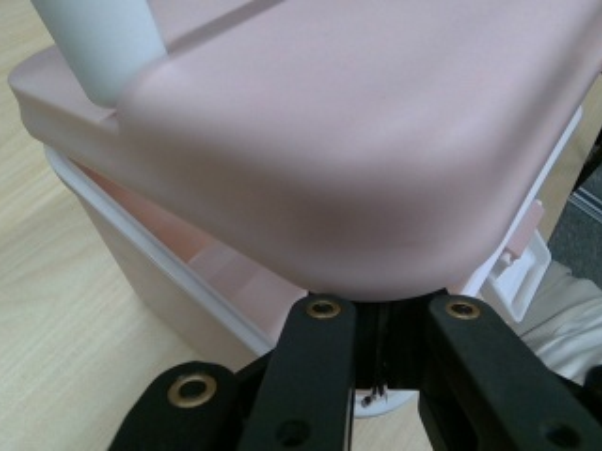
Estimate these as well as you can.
Could you tell me how far apart point (482,303) and point (283,348) really are? -> Measured point to point, point (482,303) and point (283,348) are 38 mm apart.
Which has the larger depth value, point (586,141) or point (219,155)? -> Comparing point (219,155) and point (586,141), the more distant object is point (586,141).
From this vantage point, how far off is point (4,136)? -> The scene depth at point (4,136) is 303 mm.
